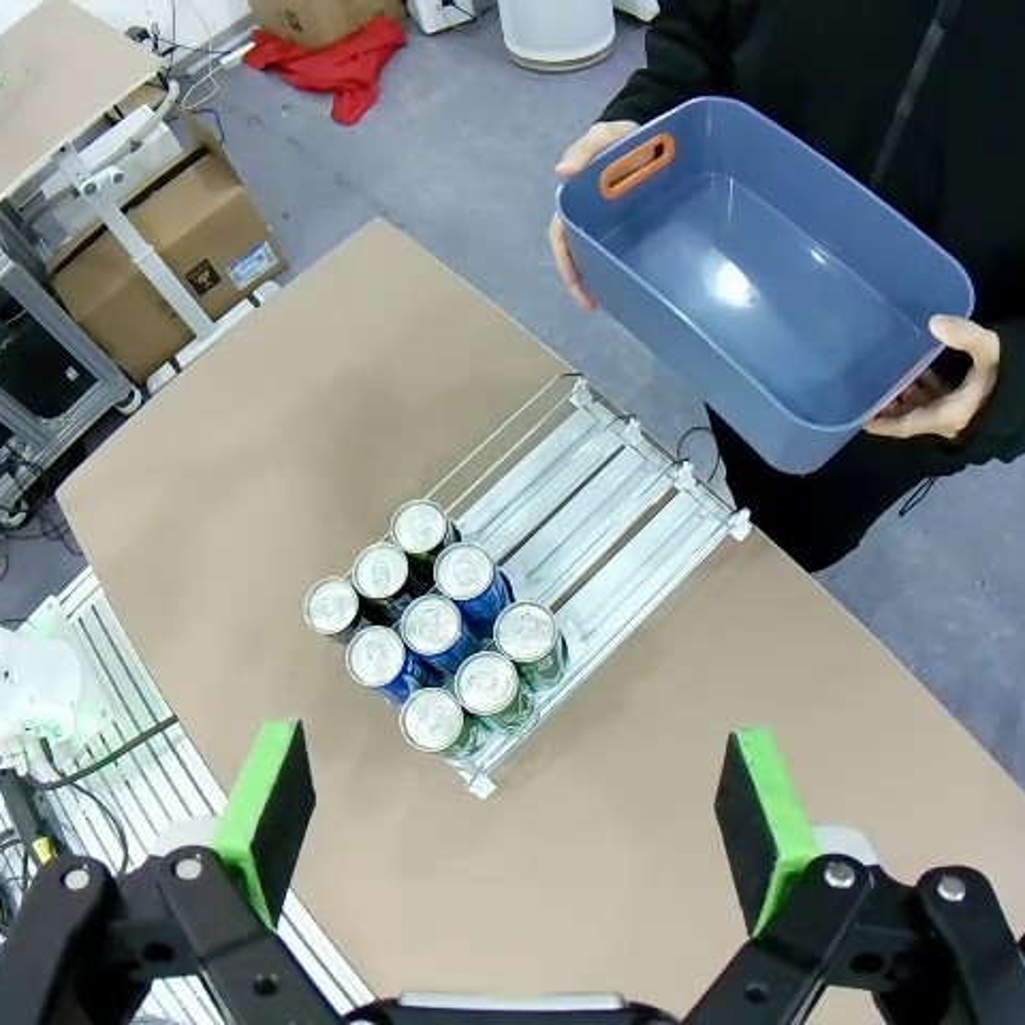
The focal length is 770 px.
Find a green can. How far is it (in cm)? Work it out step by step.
Position in the image: (487, 688)
Edges: (474, 714), (515, 674)
Span in pixels = sqrt((515 - 474)^2 + (714 - 674)^2) = 57 px
Real span ≈ 4.6 cm
Depth = focal length * real span / span in pixels = 770 * 4.6 / 57 = 62.1 cm
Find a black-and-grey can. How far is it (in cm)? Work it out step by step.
Position in the image: (336, 618)
Edges: (313, 629), (353, 590)
Span in pixels = sqrt((353 - 313)^2 + (629 - 590)^2) = 56 px
Real span ≈ 5.0 cm
Depth = focal length * real span / span in pixels = 770 * 5.0 / 56 = 68.8 cm
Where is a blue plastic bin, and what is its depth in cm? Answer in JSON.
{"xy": [752, 265], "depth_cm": 59.8}
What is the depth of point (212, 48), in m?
2.78
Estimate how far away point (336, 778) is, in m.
0.74
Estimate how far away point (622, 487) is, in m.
0.80
